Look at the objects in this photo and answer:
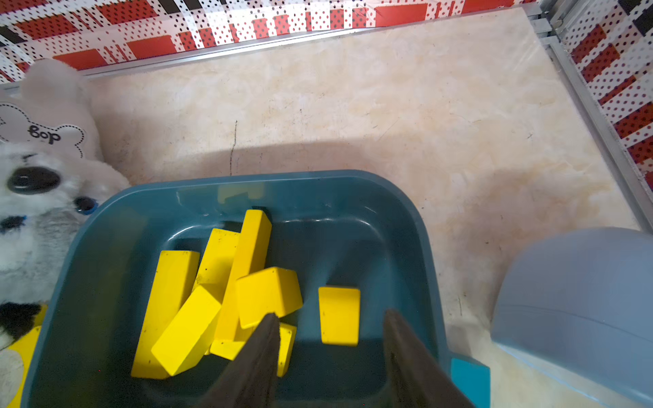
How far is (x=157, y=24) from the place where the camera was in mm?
320

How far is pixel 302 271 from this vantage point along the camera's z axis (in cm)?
20.0

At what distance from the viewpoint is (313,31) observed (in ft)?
1.077

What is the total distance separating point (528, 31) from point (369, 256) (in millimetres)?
315

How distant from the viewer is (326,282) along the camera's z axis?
196mm

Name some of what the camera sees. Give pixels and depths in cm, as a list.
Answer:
- dark blue bin (282, 177): 16.2 cm

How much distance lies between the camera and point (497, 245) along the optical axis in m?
0.197

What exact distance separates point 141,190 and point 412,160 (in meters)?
0.234

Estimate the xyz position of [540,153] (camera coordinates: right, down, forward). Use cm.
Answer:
(20.5, -4.3, 22.1)

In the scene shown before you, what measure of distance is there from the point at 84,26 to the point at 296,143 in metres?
0.345

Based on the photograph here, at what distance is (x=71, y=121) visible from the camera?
220 mm

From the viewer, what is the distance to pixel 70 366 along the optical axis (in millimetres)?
149

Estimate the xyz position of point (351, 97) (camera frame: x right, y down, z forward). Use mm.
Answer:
(26, -111, 263)

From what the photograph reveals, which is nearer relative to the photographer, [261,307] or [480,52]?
[261,307]

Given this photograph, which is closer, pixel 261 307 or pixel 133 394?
pixel 261 307

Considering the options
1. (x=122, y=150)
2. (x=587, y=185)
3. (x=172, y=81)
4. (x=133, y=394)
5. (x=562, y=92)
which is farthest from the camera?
(x=172, y=81)

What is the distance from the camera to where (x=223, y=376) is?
65 millimetres

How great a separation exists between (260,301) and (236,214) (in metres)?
0.094
